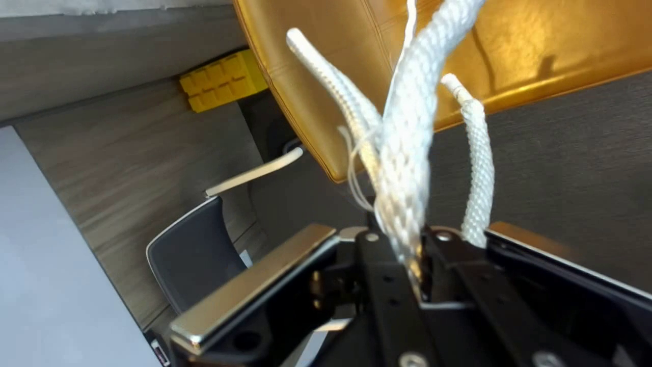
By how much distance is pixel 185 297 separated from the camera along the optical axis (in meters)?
1.14

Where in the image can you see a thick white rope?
(410, 112)

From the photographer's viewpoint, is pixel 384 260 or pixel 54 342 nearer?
pixel 384 260

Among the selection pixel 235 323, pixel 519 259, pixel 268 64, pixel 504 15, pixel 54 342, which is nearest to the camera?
pixel 235 323

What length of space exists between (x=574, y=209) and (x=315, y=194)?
3.238 ft

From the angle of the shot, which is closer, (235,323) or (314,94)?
(235,323)

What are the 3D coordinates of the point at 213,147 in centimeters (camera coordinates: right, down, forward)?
(-45.8, -15.1, 151.7)

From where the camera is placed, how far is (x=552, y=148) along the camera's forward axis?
4.415 feet

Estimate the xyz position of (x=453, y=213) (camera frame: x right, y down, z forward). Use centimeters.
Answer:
(53.4, 12.5, 157.1)

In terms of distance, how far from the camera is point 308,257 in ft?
0.39

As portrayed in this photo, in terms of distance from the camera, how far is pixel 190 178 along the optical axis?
4.590 ft

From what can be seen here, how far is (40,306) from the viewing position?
0.97m

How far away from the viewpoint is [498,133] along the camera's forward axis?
1.40m

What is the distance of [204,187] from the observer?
56.91 inches

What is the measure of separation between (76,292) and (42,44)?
2.660 feet

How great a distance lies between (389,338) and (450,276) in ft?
0.13

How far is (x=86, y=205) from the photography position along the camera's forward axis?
42.97 inches

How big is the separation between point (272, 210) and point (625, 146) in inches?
48.27
